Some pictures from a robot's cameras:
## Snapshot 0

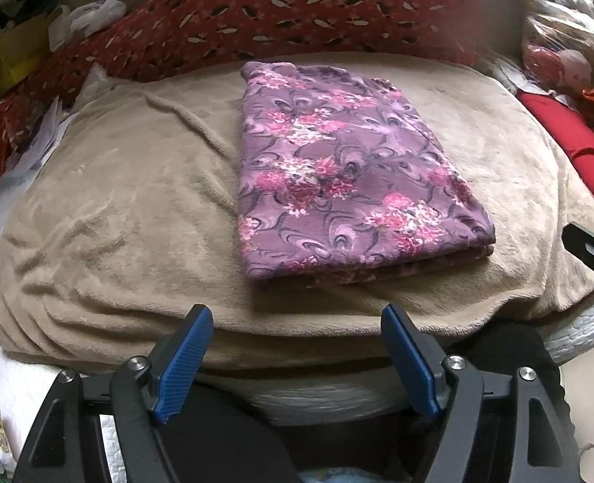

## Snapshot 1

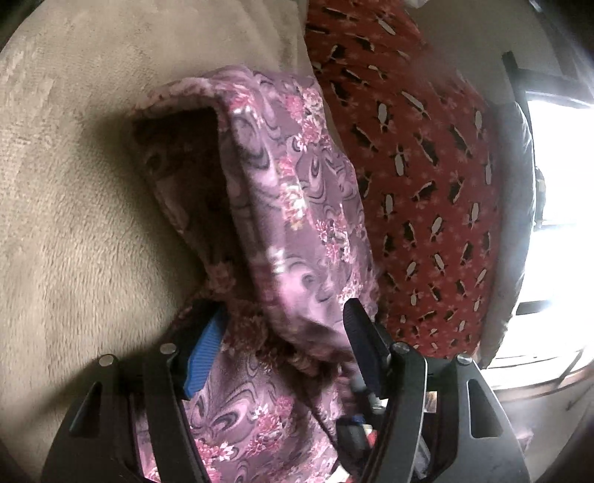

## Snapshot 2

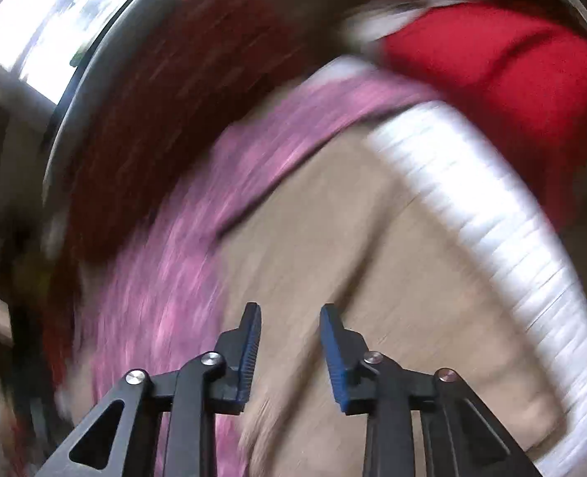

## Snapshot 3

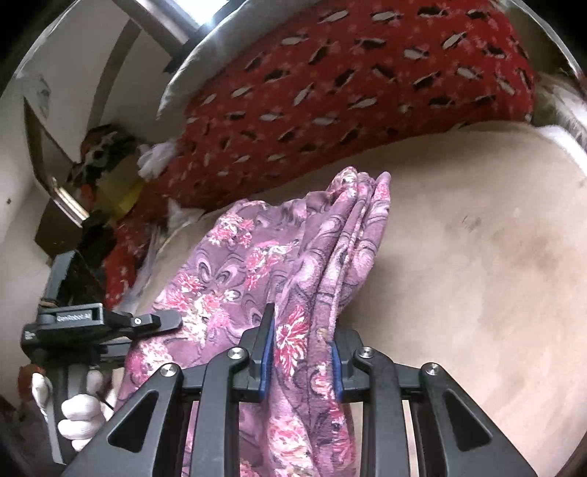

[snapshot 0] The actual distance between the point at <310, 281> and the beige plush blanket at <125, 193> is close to 22.9 centimetres.
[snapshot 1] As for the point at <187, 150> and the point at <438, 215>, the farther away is the point at <438, 215>.
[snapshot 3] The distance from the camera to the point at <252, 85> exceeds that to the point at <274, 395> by 25.1 centimetres.
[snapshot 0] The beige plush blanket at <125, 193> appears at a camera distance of 26.0 centimetres.
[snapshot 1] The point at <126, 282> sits 6.7 centimetres from the camera.
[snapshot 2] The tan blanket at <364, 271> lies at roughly 18.1 centimetres from the camera.
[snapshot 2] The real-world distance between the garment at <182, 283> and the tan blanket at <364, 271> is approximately 23.2 centimetres.
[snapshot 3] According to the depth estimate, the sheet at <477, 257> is 15.1 centimetres from the camera.
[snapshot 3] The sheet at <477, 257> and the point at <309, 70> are 36.7 centimetres apart.
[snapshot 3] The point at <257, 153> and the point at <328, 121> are 17.9 centimetres apart.
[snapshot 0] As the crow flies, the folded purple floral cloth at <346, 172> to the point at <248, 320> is 14.2 centimetres.
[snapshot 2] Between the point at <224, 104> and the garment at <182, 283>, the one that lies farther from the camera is the point at <224, 104>.
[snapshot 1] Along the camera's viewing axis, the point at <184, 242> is 9.0 centimetres out.
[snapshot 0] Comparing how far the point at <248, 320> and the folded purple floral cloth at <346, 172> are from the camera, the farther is the folded purple floral cloth at <346, 172>.
